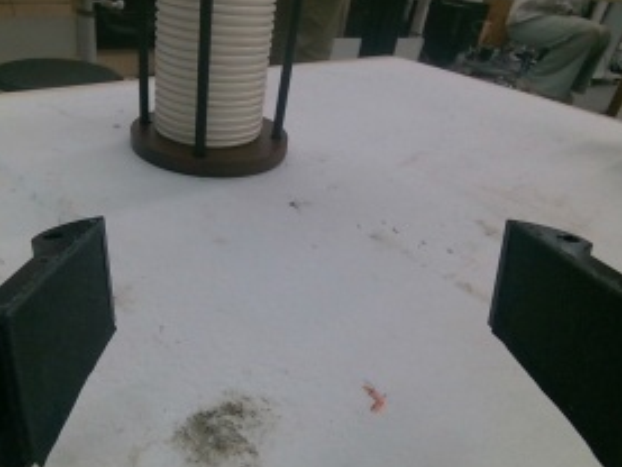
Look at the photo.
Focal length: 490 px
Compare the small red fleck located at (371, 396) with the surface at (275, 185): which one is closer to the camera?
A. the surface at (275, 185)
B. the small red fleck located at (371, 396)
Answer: B
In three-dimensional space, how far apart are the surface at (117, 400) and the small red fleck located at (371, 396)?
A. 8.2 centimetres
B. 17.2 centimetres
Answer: A
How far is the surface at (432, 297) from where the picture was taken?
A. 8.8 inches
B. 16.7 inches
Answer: A
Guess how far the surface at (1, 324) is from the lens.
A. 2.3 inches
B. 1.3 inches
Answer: A
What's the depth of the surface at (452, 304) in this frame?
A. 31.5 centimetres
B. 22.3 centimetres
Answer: B
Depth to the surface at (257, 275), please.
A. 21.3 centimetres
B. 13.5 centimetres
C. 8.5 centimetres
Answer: A
